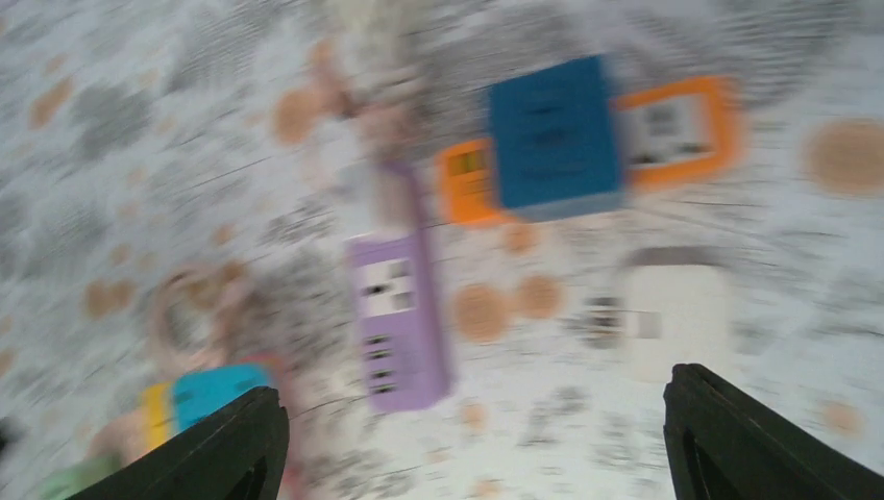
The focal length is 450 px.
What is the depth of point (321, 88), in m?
0.354
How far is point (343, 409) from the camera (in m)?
0.330
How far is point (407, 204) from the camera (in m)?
0.283
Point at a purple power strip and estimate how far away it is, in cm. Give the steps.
Pixel: (403, 349)
Edge pixels: (354, 295), (434, 282)
Apparent size = sqrt((434 - 354)^2 + (295 - 282)^2) = 81 px
Real size ≈ 5.3 cm
Distance = focal length * real size / apparent size = 450 * 5.3 / 81 = 29.4 cm
